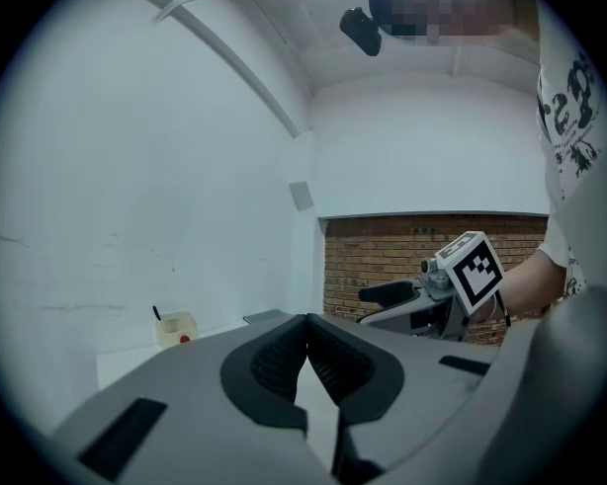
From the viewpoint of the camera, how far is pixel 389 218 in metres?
1.14

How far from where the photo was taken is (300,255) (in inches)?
46.75

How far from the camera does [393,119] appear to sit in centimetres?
101.8

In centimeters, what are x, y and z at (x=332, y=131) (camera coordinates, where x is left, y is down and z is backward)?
(-27.6, -107.1, -123.4)

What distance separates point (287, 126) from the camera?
1091 mm

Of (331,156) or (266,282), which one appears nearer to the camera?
(266,282)

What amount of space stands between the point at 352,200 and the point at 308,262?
601mm

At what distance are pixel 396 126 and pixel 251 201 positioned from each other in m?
1.40

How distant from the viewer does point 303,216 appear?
122.3 centimetres

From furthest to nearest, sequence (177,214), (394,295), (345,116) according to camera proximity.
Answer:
1. (345,116)
2. (177,214)
3. (394,295)

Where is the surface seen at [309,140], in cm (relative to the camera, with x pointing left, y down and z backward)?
(-5.3, -89.8, -116.7)

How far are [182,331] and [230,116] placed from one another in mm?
998

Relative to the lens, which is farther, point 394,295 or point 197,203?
point 197,203

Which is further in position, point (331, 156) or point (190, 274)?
point (331, 156)

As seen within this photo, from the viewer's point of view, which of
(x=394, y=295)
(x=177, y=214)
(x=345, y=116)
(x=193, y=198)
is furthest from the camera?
(x=345, y=116)

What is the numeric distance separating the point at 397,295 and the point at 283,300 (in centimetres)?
93.7

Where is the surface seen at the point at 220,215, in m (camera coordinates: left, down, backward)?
(0.374, -0.121, -0.625)

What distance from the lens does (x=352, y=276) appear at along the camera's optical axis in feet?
4.05

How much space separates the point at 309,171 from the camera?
114.3cm

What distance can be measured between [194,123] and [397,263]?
1551mm

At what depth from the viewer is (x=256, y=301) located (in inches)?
31.65

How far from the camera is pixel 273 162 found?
3.168 feet

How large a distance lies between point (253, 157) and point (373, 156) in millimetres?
948
